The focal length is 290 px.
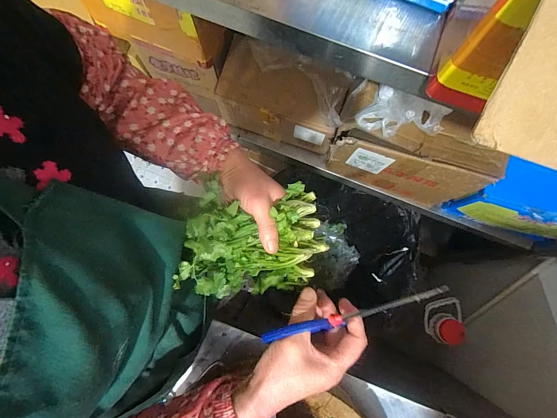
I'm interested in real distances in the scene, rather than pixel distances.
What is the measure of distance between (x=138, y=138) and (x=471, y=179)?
0.584 metres

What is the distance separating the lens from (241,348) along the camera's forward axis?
0.552 metres

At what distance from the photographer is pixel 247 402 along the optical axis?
0.904 feet

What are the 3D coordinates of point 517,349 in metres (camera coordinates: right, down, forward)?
(0.641, 0.375, 0.772)

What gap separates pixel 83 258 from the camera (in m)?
0.217

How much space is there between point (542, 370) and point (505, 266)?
320 mm

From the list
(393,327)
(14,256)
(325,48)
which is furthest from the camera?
(393,327)

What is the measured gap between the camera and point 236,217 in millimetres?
340

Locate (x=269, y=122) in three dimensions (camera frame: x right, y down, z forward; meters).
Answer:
(-0.021, -0.212, 0.707)

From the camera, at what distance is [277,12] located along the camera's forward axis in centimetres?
38.1

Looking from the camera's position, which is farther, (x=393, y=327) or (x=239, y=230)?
(x=393, y=327)

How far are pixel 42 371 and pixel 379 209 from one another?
2.991ft

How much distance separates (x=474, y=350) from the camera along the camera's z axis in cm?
87.8

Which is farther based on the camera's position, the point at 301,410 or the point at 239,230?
the point at 301,410

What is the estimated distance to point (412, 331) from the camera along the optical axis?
1069 mm

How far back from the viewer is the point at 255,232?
0.347 meters

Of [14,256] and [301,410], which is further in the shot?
[301,410]

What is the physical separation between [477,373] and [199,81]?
1125 mm

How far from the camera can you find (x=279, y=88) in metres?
0.639

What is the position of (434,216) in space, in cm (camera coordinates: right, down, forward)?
(42.7, 2.0, 78.9)

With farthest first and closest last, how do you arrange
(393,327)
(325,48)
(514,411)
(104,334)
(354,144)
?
(393,327) > (514,411) > (354,144) > (325,48) > (104,334)

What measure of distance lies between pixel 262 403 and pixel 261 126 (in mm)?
613

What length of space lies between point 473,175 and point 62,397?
660 millimetres
